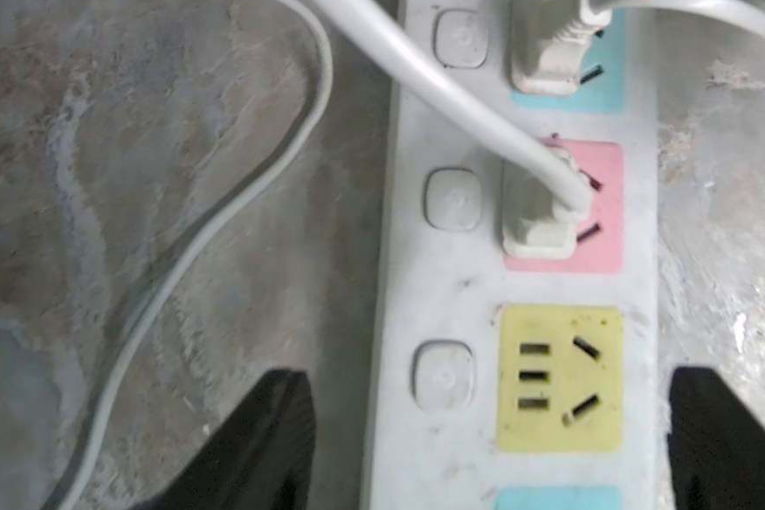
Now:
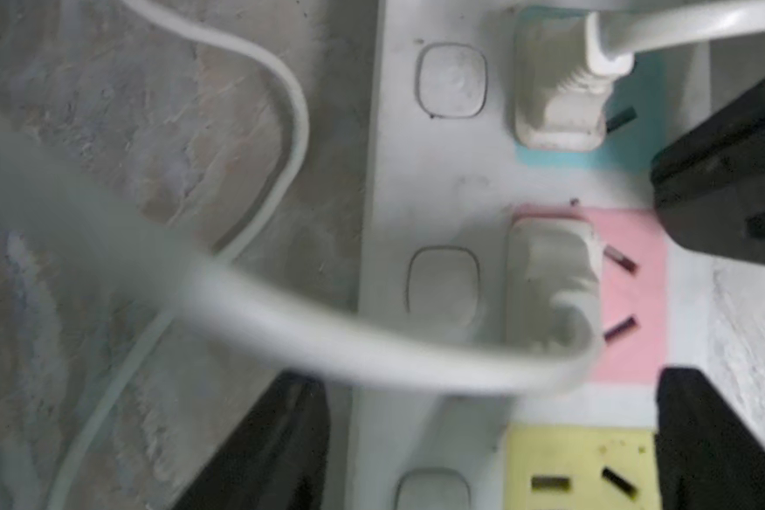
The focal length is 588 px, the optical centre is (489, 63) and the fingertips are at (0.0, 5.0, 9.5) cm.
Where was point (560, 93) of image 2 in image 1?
[554, 42]
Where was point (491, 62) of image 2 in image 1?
[492, 25]
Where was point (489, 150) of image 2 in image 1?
[490, 94]
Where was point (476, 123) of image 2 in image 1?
[480, 72]
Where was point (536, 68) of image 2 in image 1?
[532, 27]
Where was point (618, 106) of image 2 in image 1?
[589, 63]
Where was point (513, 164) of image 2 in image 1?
[508, 105]
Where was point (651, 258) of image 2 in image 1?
[612, 179]
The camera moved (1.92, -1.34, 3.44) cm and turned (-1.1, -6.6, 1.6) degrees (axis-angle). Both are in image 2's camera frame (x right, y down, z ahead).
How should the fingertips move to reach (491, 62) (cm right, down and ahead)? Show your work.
Match in image 1: (492, 25)
Lens distortion: small
Without the rotation = (492, 25) rotated by (1.1, 6.6, -1.6) degrees = (559, 12)
Shift in x = 559 - 491 = 68 px
Pixels from centre = 559 - 489 = 70 px
Depth = (focal length * move right - pixels from centre * move ahead) / shift = (588 * 1.92 - 70 * 3.44) / 68 = (1128.96 - 240.8) / 68 = 888.16 / 68 = 13.1 cm
Right of the camera = (x - centre x) * depth / focal length = (491 - 489) * 13.1 / 588 = 0.0 cm
Down from the camera = (y - centre y) * depth / focal length = (62 - 63) * 13.1 / 588 = 0.0 cm
From the fingertips = (right, down, depth) - fingertips = (0.0, 0.0, 13.1) - (0.0, 5.0, 9.5) = (0.0, -5.0, 3.6) cm
Would closing now pinch that exact spot? no
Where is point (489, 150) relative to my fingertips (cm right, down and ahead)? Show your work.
Match in image 1: (490, 94)
Lens distortion: small
Without the rotation = (490, 94) rotated by (1.1, 6.6, -1.6) degrees = (559, 82)
Shift in x = 559 - 489 = 70 px
Pixels from centre = 559 - 489 = 70 px
Depth = (focal length * move right - pixels from centre * move ahead) / shift = (588 * 1.92 - 70 * 3.44) / 70 = (1128.96 - 240.8) / 70 = 888.16 / 70 = 12.7 cm
Right of the camera = (x - centre x) * depth / focal length = (489 - 489) * 12.7 / 588 = 0.0 cm
Down from the camera = (y - centre y) * depth / focal length = (150 - 63) * 12.7 / 588 = 1.9 cm
From the fingertips = (right, down, depth) - fingertips = (0.0, 1.9, 12.7) - (0.0, 5.0, 9.5) = (0.0, -3.1, 3.2) cm
Would closing now pinch that exact spot? no
